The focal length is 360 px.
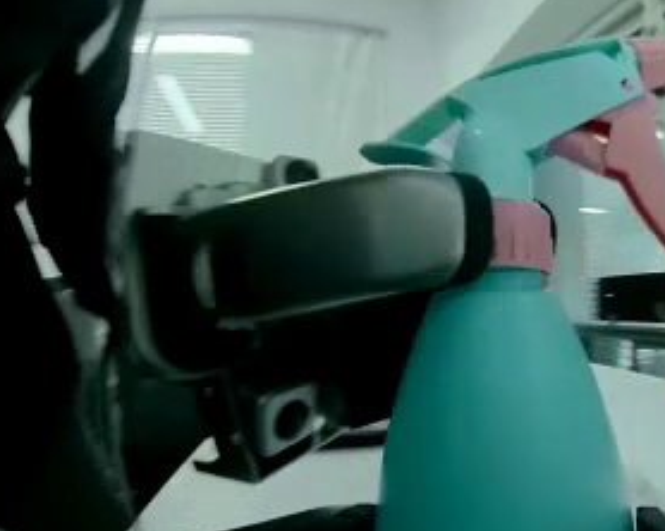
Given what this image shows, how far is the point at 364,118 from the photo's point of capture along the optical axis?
5.914ft

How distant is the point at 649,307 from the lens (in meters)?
1.115

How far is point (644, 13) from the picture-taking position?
1.932 ft

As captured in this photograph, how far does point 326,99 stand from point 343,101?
0.265 feet

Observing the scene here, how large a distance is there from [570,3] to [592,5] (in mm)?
63

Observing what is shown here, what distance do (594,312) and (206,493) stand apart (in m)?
1.805

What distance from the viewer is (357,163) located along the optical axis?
1.788m

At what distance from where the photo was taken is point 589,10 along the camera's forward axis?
0.786 m

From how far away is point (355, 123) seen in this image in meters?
1.806

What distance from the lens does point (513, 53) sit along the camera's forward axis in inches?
42.72

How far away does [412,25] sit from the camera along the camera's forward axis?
5.943ft

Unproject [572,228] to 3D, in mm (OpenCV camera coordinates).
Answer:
(1100, -219, 1469)

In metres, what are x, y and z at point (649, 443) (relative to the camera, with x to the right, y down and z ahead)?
(0.241, 0.142, 0.188)

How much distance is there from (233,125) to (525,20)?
1.362 metres

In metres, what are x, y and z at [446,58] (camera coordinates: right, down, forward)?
(0.464, -1.022, 1.651)

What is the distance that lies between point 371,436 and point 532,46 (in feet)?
4.188

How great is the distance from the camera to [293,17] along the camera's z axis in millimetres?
1863
